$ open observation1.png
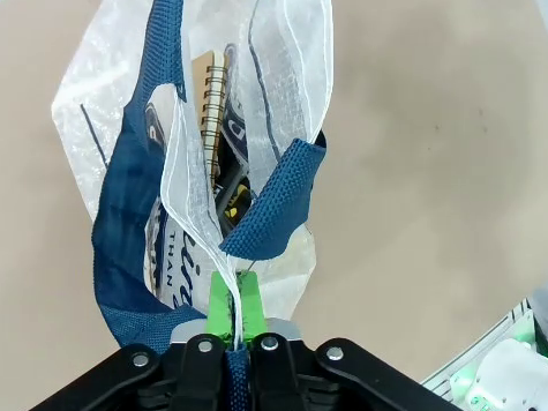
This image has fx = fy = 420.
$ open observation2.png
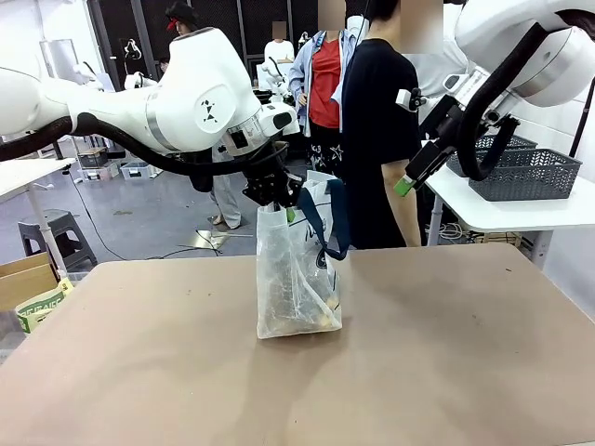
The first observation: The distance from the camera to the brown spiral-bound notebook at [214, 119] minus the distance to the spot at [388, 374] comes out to 3.5 centimetres.
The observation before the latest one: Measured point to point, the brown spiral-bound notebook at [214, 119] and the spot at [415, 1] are 40.8 centimetres apart.
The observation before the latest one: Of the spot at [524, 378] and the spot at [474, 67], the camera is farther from the spot at [524, 378].
